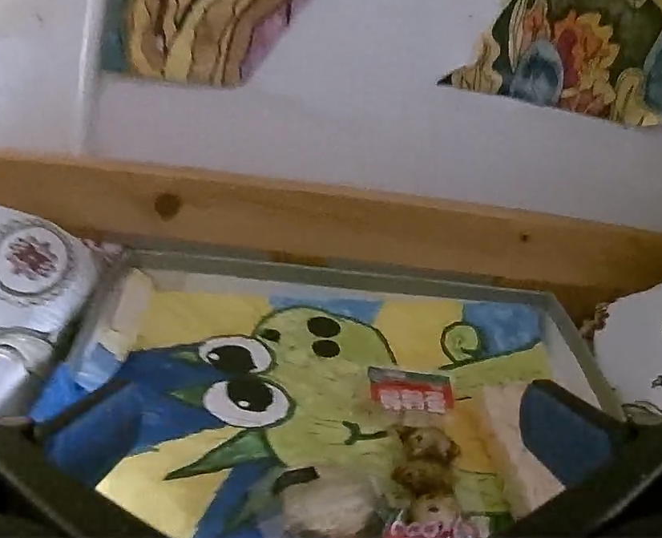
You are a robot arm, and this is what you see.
### How far away from the viewer does the snack packet at column 419, row 467 sit (m)? Number only.
0.324

### More than 0.3 m between the camera and the point at column 507, row 329? (Y/N)
Y

### Not the pixel distance, the real one: how far is the painted tray at column 567, row 326 from the point at column 523, row 471 (m)? Number only.
0.165

### If I'm looking through this camera, how far away is the painted tray at column 567, row 326 (m)? Number only.
0.444

